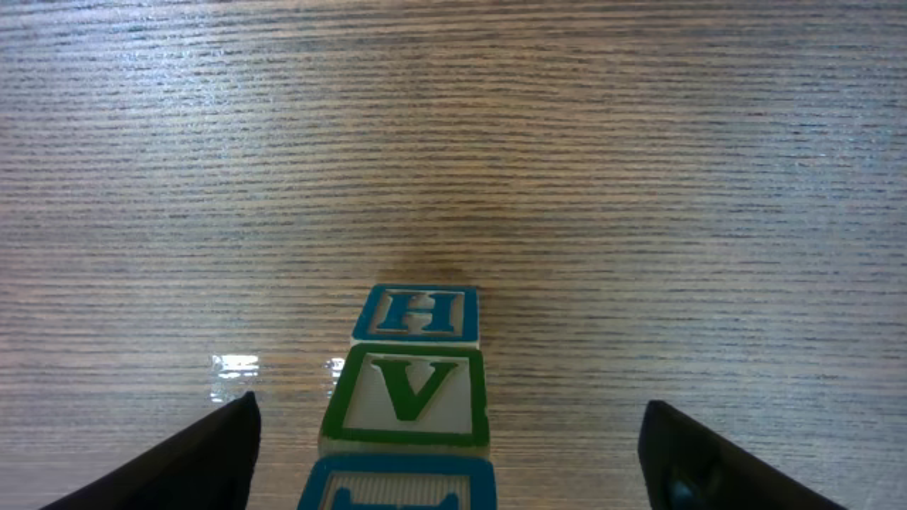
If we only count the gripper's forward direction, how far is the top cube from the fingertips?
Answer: 0.9 inches
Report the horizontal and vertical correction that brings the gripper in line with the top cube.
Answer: Left by 0.3 inches; up by 0.5 inches
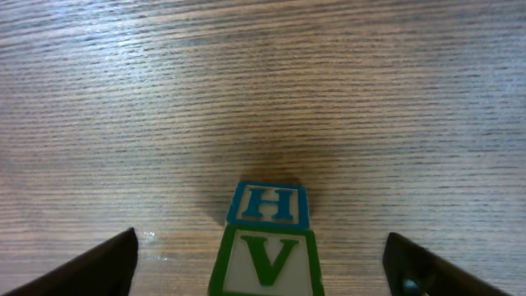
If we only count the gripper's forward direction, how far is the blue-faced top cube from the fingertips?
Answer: 0.4 inches
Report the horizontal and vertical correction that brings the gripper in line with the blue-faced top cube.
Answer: Right by 0.1 inches; up by 0.4 inches
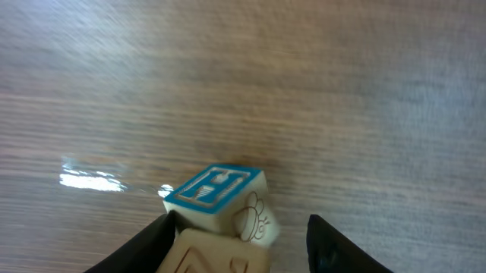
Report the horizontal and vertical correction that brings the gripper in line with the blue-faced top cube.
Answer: Left by 0.5 inches; up by 0.5 inches
